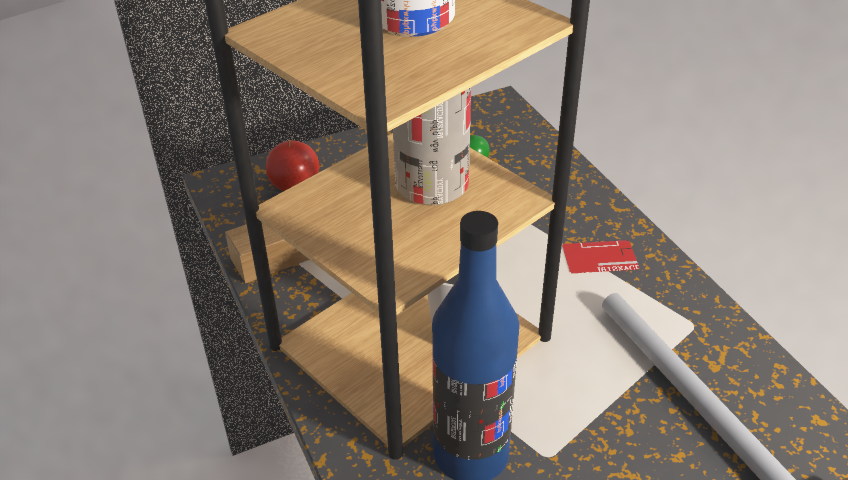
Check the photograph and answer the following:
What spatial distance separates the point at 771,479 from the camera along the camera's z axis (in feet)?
2.81

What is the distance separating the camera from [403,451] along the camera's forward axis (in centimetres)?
91.0

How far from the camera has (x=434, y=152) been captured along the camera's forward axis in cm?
83.8

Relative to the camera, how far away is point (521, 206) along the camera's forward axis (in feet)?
2.90

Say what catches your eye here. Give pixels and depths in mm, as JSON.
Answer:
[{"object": "card", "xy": [600, 256], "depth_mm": 1123}]

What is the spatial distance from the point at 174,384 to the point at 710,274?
1.43 metres

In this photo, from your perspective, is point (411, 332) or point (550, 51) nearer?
point (411, 332)

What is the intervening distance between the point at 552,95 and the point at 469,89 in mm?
2380

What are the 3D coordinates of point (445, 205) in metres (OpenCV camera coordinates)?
(0.021, -0.034, 0.887)

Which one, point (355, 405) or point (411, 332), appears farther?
point (411, 332)

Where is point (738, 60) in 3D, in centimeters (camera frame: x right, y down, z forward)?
(114.9, -65.6, 330.0)

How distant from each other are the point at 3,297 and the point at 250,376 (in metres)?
0.94

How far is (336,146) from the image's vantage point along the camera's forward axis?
1.31 metres

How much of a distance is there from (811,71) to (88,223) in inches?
98.67

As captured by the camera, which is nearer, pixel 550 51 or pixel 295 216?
pixel 295 216

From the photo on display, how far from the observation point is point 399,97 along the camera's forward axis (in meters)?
0.68

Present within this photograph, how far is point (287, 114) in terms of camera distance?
1547 millimetres

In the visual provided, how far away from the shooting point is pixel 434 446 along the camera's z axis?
0.89 m
